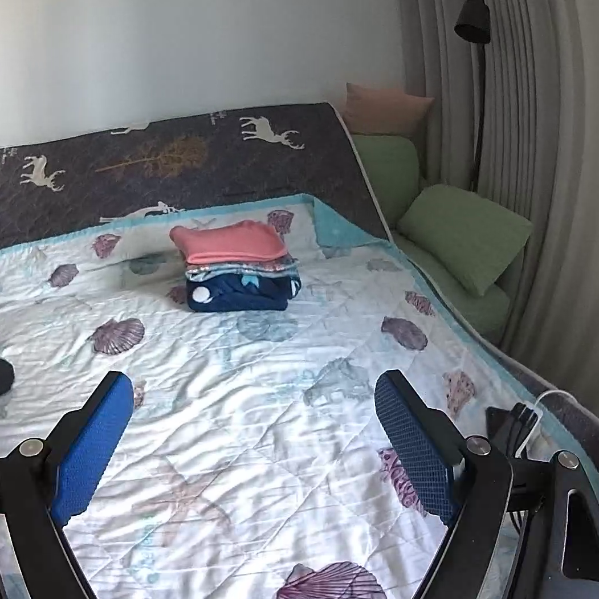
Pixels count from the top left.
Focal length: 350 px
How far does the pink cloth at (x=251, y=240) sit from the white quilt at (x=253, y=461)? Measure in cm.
Estimated: 40.6 cm.
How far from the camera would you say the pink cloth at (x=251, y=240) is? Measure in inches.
The depth is 25.7 in.
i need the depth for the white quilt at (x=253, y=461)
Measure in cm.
Maybe 35.8 cm.
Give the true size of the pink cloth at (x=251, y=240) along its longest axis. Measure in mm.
It comes to about 203 mm.
